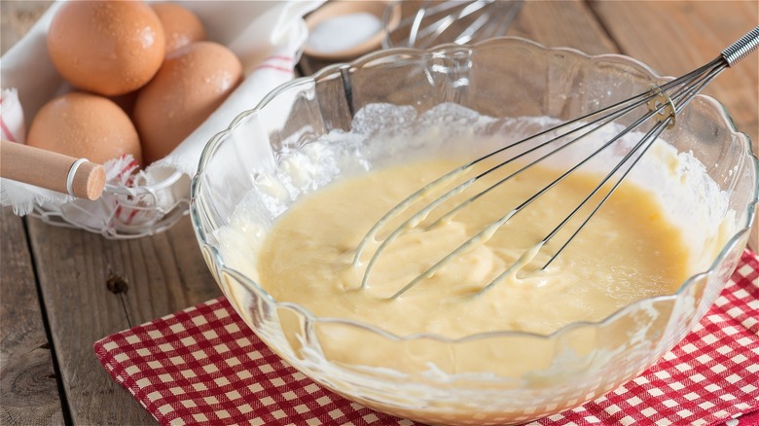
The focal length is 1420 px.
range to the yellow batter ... 21.3 inches
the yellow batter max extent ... 6.7 inches
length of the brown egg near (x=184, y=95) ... 2.4 inches
